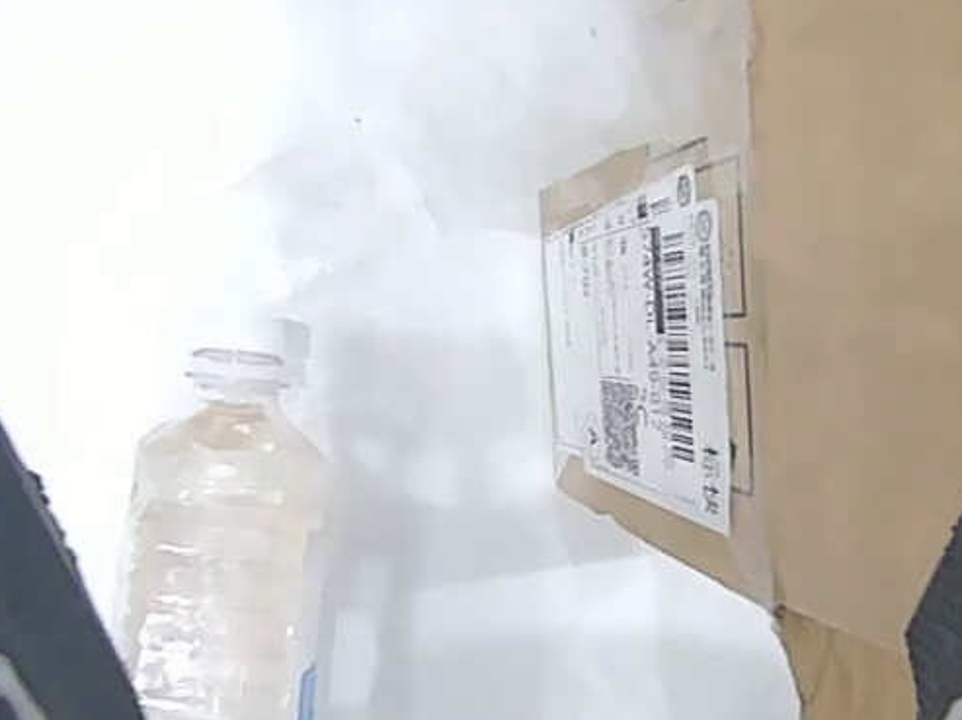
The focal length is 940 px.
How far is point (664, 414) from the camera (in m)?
0.229
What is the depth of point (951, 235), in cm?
12.6
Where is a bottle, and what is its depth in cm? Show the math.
Position in the image: (229, 498)
Opposite edges: (125, 604), (316, 618)
Apparent span = √((316 − 125)² + (618 − 604)²) = 192 px
Actual span ≈ 6.1 cm
Distance = focal length × actual span / apparent span = 940 × 6.1 / 192 = 29.9 cm
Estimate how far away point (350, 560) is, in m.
0.338
